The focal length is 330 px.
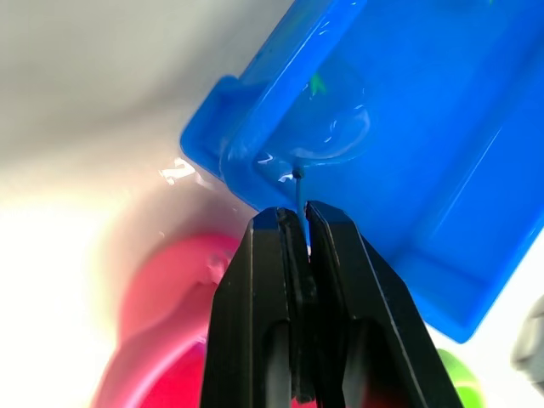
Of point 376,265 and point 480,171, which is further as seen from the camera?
point 480,171

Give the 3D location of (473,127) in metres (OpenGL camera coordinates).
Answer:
(0.146, 0.054, -0.239)

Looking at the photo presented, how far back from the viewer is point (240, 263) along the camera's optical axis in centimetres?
6.6

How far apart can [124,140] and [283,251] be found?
0.470 feet

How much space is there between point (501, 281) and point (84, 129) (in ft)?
0.84

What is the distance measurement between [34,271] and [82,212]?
37 mm

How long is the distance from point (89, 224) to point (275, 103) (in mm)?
129

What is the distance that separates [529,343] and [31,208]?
1.619ft

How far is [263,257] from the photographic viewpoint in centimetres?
6.6

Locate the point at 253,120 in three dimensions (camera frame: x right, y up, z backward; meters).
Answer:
(-0.006, 0.026, -0.107)

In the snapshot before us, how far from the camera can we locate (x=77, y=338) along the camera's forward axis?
0.18 meters

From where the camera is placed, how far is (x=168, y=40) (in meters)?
0.18

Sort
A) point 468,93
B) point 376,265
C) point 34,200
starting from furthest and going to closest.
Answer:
point 468,93
point 34,200
point 376,265

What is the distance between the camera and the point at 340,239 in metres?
0.07

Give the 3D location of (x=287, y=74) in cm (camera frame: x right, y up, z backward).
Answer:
(0.5, 4.0, -10.5)

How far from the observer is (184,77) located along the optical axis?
0.18m

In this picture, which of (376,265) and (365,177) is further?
(365,177)

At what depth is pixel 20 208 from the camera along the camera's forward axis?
6.43 inches

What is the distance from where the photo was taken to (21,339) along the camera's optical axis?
0.17 meters

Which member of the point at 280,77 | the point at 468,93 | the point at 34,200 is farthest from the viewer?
the point at 468,93

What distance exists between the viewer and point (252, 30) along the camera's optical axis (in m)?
0.19
